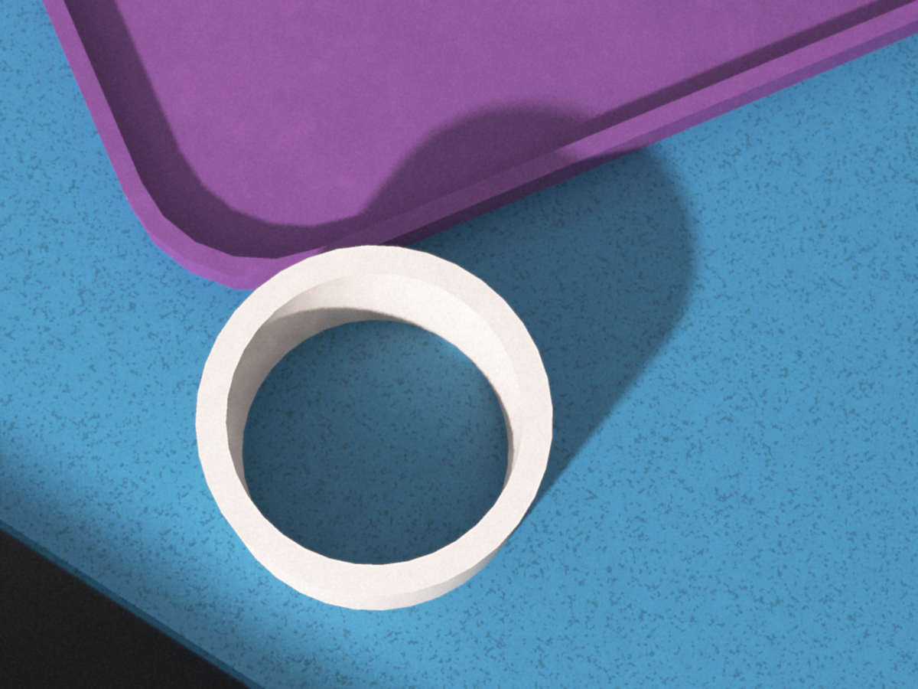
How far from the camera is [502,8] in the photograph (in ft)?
1.579

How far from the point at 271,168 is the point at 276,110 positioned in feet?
0.060

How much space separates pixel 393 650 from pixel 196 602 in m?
0.056

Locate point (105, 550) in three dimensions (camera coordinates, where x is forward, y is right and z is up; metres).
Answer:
(0.440, -0.098, -0.057)

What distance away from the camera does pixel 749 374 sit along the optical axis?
0.461 metres

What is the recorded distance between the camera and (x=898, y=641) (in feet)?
1.457

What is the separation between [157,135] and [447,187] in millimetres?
87

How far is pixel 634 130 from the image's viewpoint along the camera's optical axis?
46.3cm

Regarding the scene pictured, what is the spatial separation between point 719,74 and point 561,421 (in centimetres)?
11.8

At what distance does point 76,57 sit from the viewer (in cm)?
46.0

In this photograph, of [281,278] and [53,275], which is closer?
[281,278]

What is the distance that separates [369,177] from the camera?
0.466 metres

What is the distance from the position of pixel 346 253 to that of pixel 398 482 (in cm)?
7.3

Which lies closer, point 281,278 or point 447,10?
point 281,278

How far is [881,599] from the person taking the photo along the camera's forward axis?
447mm

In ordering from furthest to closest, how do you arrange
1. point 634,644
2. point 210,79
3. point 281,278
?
1. point 210,79
2. point 634,644
3. point 281,278

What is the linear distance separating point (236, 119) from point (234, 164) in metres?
0.014

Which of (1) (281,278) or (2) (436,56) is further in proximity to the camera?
(2) (436,56)

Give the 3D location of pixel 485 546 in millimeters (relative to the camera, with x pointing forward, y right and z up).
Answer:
(397, 7, -51)

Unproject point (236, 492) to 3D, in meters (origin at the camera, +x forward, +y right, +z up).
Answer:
(0.397, -0.056, -0.037)

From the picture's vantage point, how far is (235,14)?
1.564ft

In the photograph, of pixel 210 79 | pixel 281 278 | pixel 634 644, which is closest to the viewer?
pixel 281 278

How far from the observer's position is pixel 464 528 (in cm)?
44.6
